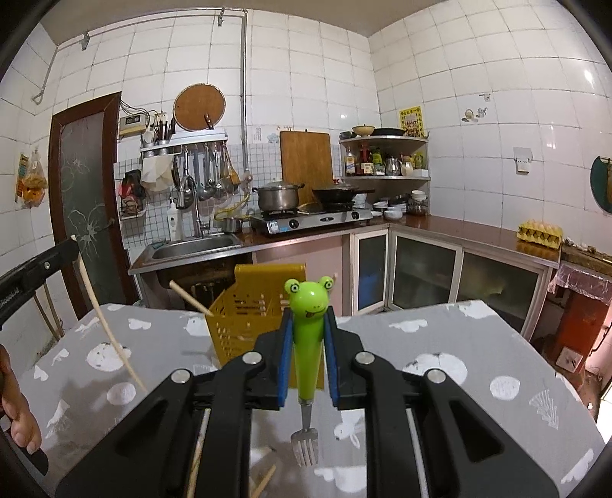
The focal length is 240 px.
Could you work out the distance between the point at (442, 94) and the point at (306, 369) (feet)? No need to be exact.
Approx. 7 ft.
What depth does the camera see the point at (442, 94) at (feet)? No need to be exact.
Approx. 4 ft.
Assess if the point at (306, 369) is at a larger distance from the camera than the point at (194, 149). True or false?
False.
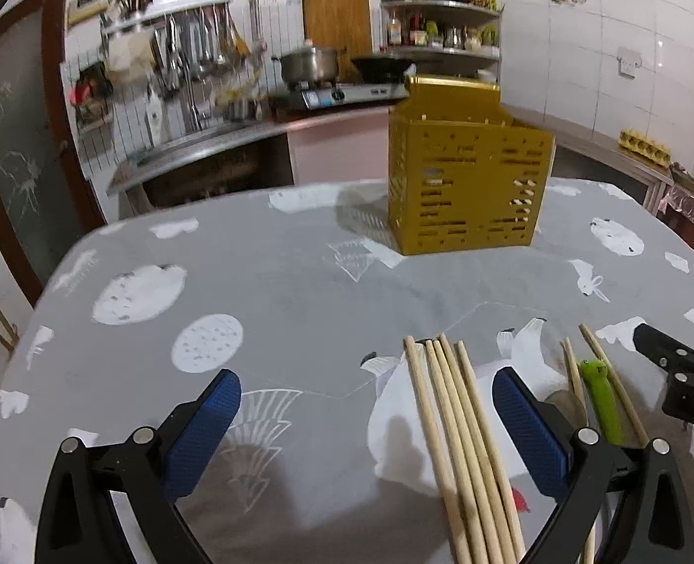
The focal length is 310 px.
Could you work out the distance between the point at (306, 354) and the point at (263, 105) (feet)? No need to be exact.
Approx. 5 ft.
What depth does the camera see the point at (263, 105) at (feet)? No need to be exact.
Approx. 4 ft.
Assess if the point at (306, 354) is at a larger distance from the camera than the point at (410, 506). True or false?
True.
